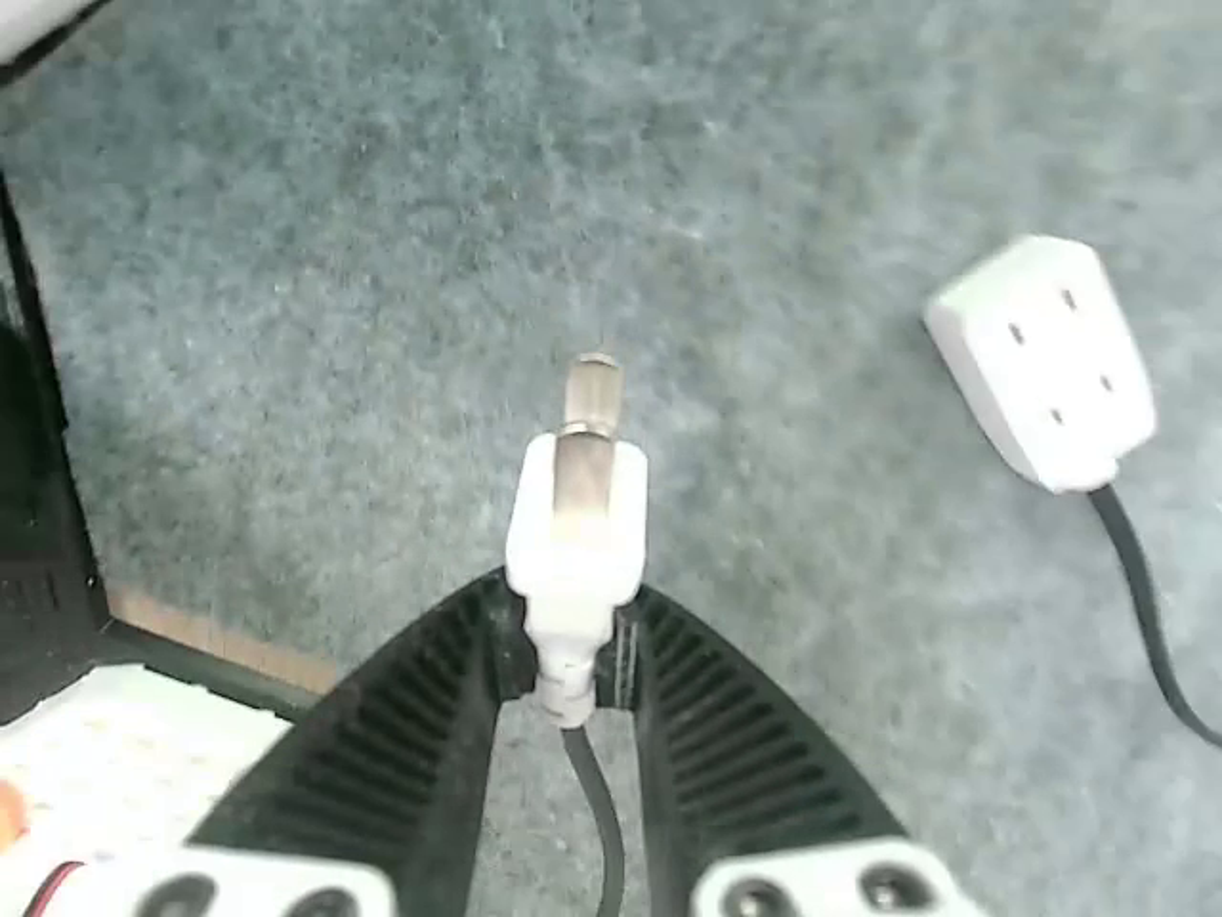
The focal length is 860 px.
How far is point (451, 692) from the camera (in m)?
0.104
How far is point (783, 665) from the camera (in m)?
0.213
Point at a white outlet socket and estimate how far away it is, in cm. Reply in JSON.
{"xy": [1043, 363], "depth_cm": 17.7}
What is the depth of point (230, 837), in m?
0.078
